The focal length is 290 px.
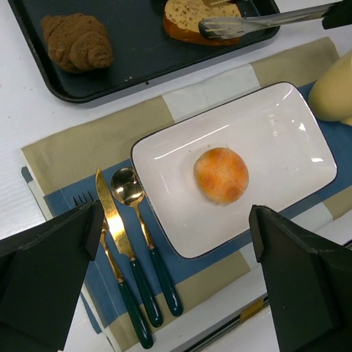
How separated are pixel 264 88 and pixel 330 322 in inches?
13.97

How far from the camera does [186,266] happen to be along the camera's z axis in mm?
347

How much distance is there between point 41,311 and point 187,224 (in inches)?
10.02

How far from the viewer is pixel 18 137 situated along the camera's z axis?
1.123 feet

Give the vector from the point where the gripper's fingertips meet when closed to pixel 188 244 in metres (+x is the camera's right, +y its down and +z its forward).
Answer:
(0.016, 0.061, 0.183)

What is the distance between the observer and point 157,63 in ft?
1.27

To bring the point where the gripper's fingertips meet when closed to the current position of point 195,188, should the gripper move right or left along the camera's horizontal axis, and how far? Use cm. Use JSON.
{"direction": "right", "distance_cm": 2.5}

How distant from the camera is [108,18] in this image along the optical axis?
388mm

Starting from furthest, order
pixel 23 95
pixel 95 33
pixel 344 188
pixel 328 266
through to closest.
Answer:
1. pixel 344 188
2. pixel 23 95
3. pixel 95 33
4. pixel 328 266

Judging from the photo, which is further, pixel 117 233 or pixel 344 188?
pixel 344 188

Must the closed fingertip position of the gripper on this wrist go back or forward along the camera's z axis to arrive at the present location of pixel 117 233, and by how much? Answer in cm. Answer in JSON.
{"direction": "forward", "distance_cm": 19.0}

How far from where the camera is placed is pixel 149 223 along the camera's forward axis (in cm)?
34.8

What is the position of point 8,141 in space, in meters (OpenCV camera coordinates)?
(-0.195, -0.040, 0.339)

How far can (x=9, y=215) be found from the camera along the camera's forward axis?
325mm

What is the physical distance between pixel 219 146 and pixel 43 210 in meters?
0.22

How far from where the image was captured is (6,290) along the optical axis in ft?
0.25

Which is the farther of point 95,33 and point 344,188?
point 344,188

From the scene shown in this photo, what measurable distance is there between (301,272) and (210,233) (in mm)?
256

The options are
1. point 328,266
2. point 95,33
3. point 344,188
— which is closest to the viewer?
point 328,266

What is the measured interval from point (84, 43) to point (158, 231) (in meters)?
0.23

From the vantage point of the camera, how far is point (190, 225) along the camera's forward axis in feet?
1.13

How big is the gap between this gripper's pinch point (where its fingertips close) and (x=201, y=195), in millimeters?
209

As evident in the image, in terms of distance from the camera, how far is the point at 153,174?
0.34 meters

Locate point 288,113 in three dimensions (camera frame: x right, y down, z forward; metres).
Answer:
(0.155, -0.085, 0.390)

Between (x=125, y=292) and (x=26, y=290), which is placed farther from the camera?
(x=125, y=292)

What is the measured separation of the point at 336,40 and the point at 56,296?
530 mm

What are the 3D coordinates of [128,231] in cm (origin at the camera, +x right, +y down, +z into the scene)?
(-5.6, 6.6, 34.3)
